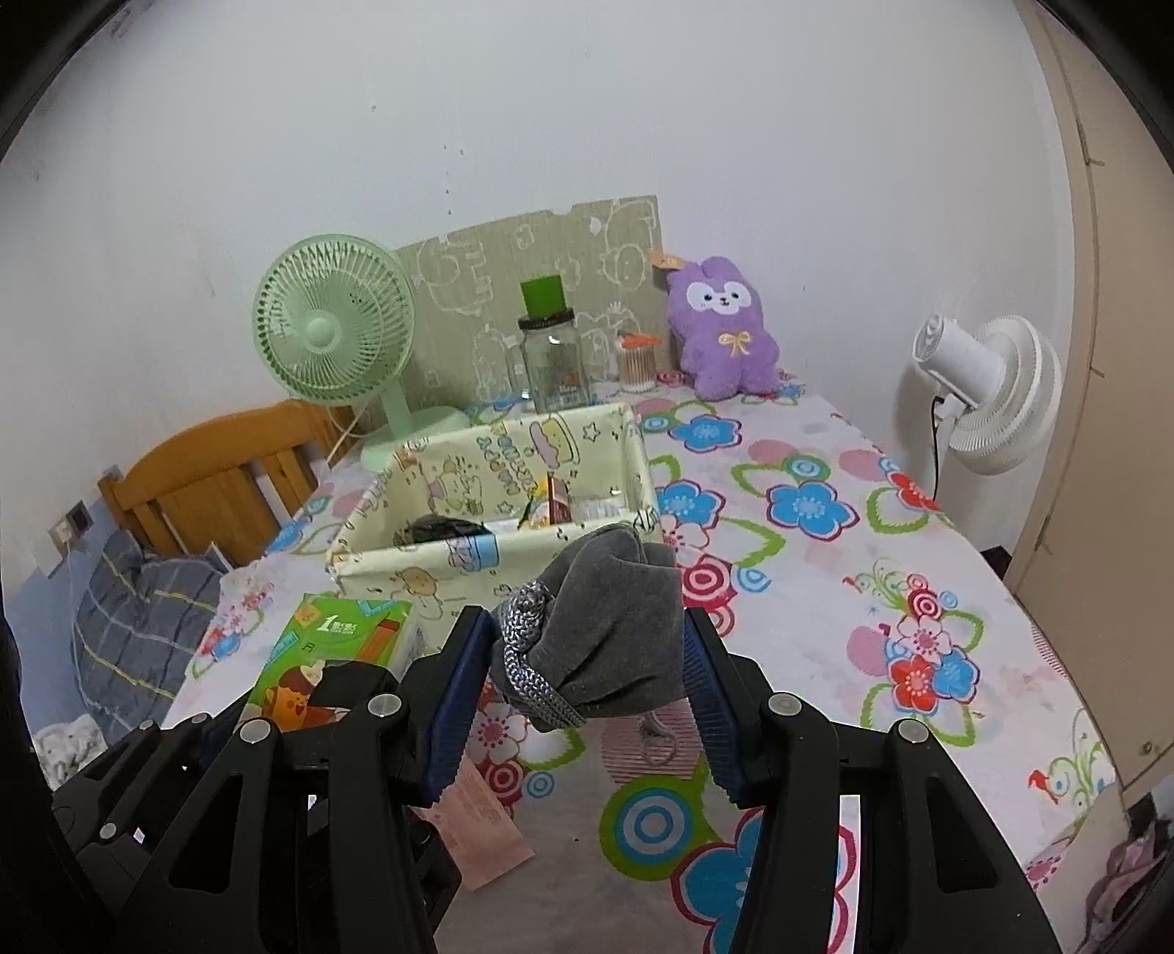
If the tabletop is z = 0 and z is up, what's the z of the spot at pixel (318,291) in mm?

255

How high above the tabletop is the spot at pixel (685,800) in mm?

0

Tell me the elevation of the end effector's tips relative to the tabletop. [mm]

128

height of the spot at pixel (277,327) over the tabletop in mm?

235

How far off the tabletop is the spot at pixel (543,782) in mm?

0

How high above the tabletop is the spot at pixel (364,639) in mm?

131

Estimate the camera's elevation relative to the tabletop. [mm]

228

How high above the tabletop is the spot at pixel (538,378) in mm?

65

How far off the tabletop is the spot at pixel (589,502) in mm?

20

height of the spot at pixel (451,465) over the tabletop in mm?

74

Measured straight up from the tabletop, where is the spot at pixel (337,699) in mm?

129

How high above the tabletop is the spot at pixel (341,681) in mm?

130

